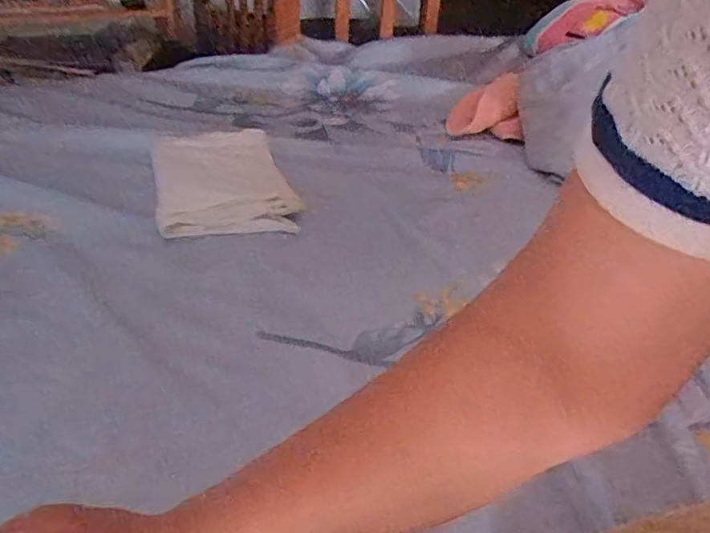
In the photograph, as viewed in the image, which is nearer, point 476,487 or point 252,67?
point 476,487

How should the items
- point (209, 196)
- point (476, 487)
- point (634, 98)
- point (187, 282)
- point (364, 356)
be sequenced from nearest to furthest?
point (634, 98) < point (476, 487) < point (364, 356) < point (187, 282) < point (209, 196)

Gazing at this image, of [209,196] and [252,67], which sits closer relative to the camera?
[209,196]

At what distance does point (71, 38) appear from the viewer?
1417 millimetres

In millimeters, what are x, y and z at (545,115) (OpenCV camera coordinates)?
(276, -219, 842)

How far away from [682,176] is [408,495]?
0.188 metres

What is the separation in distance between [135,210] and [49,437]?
31.5 centimetres

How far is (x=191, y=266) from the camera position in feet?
2.057

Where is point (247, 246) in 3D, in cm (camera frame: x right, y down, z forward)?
(-12.1, -2.2, 65.3)

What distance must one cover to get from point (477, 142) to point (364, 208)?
265 millimetres

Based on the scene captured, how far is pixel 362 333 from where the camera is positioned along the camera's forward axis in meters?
0.560

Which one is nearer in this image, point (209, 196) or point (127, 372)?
point (127, 372)

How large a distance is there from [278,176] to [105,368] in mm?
334

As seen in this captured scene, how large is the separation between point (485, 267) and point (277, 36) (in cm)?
101.6

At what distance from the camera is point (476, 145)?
34.95 inches

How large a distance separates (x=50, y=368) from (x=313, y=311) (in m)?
0.239

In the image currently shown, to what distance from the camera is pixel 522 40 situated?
121.5cm

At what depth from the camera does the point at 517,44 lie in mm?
1227

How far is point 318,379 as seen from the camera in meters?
0.508

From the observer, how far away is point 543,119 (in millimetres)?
841

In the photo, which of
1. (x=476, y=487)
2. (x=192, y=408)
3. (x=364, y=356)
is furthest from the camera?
(x=364, y=356)

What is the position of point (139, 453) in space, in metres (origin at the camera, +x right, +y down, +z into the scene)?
(-0.167, 0.145, 0.450)

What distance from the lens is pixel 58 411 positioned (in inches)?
18.35
